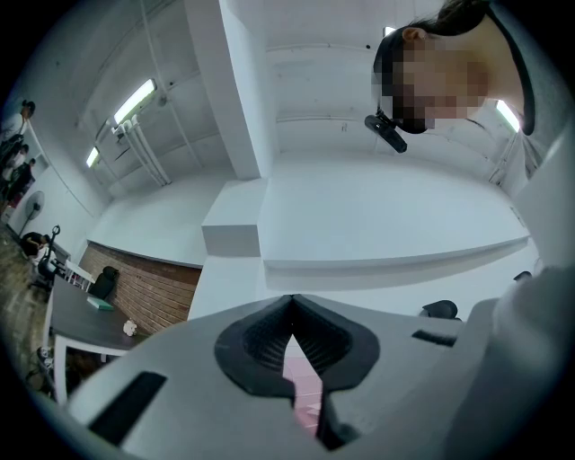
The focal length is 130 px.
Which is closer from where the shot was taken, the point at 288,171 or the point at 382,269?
the point at 382,269

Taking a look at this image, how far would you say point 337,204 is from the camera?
1.075m

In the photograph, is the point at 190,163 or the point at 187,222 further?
the point at 190,163

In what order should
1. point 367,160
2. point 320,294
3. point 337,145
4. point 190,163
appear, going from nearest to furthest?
point 320,294 → point 367,160 → point 337,145 → point 190,163

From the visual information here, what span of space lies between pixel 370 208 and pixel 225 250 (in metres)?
1.147

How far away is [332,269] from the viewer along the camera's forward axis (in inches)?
35.37

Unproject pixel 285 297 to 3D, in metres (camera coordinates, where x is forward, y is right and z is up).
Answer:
(0.105, -0.003, -0.058)

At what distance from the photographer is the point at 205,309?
2.140 ft

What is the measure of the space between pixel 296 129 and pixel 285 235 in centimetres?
153.7

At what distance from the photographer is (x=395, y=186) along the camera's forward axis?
1.161 metres

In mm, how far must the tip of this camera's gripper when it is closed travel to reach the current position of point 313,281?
841

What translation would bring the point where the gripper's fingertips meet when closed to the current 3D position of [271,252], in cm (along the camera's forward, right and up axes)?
(76.3, -11.9, -10.1)

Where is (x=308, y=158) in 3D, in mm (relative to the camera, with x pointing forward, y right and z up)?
(1657, 260, 917)

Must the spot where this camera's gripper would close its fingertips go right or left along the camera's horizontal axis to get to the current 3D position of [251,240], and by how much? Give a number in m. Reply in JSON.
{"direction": "left", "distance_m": 0.238}

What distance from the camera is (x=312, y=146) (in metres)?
1.772

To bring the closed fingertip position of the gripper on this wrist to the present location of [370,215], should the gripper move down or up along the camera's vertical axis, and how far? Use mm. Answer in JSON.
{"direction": "up", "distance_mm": 157}

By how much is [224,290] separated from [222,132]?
42.55 inches

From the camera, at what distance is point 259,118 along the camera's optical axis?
3.231ft

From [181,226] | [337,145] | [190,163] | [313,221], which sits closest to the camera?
[313,221]

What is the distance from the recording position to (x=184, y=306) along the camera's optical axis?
0.845m

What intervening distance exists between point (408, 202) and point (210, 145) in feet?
8.763

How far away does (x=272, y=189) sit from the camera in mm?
1295

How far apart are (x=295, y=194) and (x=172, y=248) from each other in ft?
4.137

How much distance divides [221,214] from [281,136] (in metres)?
1.479

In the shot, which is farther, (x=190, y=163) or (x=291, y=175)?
(x=190, y=163)

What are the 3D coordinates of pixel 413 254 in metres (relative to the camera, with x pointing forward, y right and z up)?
(0.716, 0.841, -0.178)

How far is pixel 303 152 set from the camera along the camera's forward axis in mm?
1804
